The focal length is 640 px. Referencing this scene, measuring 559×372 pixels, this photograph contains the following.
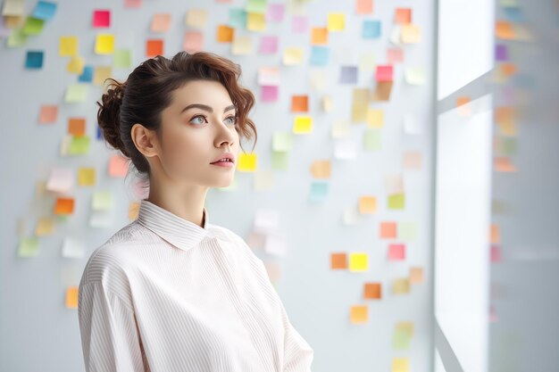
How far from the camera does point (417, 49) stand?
263 centimetres

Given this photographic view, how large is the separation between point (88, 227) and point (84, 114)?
1.53 ft

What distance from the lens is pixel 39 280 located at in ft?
8.66

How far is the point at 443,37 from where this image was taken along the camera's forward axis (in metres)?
2.57

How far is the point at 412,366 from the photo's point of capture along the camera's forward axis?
8.75 feet

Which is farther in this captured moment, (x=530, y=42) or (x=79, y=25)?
(x=79, y=25)

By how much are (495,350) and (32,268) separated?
187 cm

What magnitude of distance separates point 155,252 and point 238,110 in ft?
1.43

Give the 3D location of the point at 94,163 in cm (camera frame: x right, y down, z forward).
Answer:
(-76, -9, 264)

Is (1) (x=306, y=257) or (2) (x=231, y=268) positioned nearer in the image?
(2) (x=231, y=268)

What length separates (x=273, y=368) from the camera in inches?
58.4

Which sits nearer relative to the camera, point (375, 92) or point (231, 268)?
point (231, 268)

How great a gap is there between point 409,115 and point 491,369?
1.24m

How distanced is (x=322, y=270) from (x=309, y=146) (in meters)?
0.51

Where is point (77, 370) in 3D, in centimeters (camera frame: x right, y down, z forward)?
(-84, 76, 265)

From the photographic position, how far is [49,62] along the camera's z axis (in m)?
2.62

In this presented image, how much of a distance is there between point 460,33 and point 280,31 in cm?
72

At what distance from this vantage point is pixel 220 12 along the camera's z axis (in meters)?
2.63

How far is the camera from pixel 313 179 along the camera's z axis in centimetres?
263

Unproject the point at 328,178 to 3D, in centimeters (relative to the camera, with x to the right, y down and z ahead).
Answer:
(20, -3, 263)

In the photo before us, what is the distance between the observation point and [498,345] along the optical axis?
157 cm
